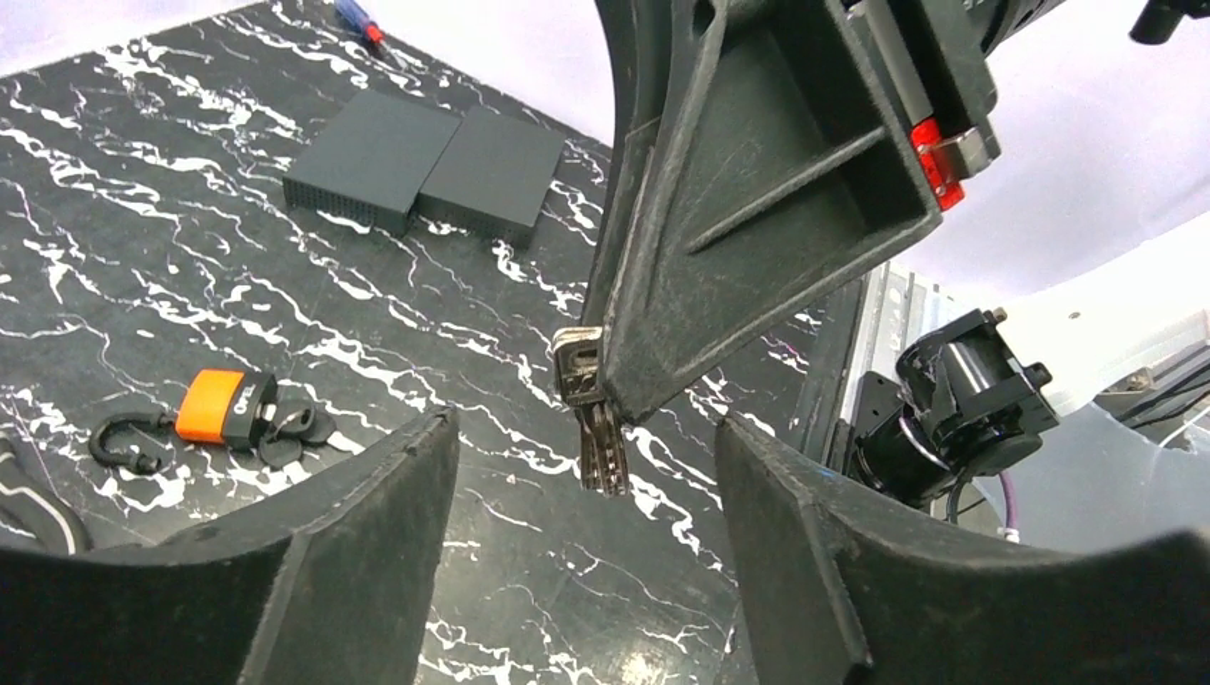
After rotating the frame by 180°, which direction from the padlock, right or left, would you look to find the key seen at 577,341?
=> left
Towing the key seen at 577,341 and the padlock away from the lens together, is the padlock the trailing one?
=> no
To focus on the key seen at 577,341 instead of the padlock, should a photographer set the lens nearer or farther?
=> nearer
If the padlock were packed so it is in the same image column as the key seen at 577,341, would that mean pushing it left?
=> no
